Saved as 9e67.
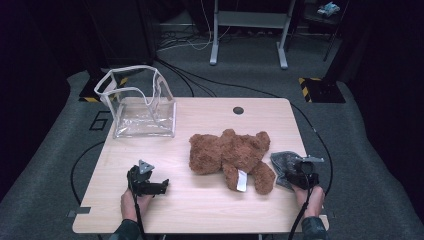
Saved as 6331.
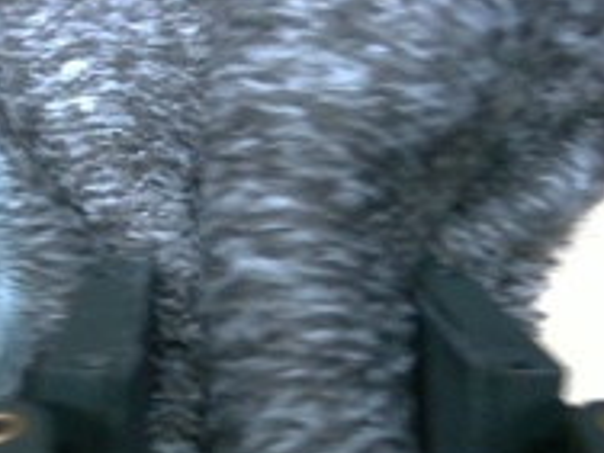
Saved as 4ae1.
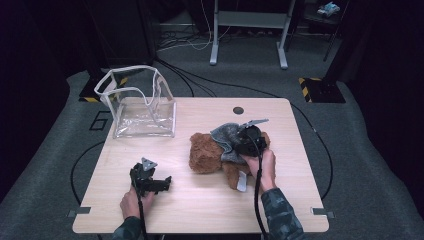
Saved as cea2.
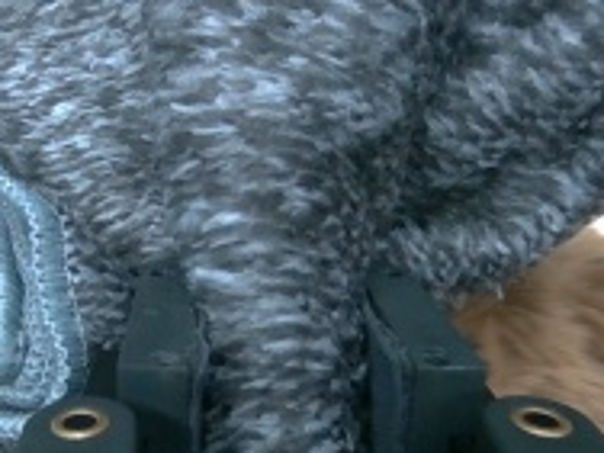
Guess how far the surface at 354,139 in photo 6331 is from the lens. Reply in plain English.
About 7.9 centimetres.

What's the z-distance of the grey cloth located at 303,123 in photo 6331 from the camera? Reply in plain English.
The grey cloth located at 303,123 in photo 6331 sits about 7.9 centimetres away.

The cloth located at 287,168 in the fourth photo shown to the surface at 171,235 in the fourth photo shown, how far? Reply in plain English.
1.8 centimetres

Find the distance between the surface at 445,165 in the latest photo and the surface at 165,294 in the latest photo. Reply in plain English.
My estimate is 4.4 centimetres.

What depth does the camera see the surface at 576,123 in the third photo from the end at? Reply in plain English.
10.5 centimetres or so.

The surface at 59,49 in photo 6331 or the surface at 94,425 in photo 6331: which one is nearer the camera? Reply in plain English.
The surface at 94,425 in photo 6331, by the look of it.

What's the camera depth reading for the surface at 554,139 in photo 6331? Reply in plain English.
About 10.4 centimetres from the camera.

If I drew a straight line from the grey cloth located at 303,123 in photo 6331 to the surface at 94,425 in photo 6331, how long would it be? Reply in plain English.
Around 3.9 centimetres, point to point.

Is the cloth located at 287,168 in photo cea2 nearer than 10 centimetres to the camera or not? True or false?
true

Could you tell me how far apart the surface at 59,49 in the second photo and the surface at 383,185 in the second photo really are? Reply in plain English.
Roughly 4.9 centimetres.

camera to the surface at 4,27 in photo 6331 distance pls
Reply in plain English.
Close to 9.5 centimetres.

